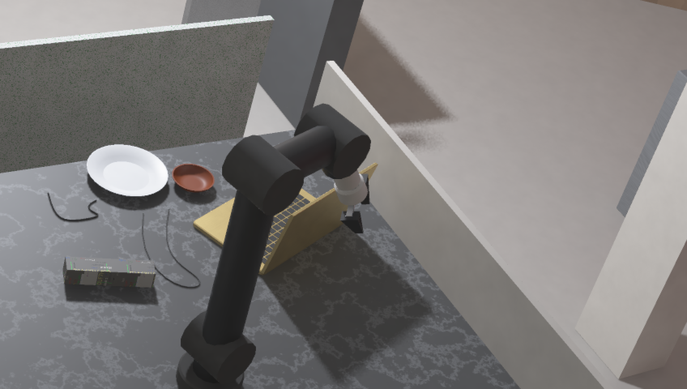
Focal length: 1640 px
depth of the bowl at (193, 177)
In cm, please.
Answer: 382
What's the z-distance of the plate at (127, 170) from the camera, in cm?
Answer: 378
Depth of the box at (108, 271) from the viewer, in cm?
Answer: 344
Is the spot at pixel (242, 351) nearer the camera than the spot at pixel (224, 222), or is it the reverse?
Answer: spot at pixel (242, 351)
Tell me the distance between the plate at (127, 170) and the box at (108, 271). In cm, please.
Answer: 40
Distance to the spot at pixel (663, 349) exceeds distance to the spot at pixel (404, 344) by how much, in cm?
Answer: 158
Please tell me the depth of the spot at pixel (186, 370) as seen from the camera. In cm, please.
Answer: 328
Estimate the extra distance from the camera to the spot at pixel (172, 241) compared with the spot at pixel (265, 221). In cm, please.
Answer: 61
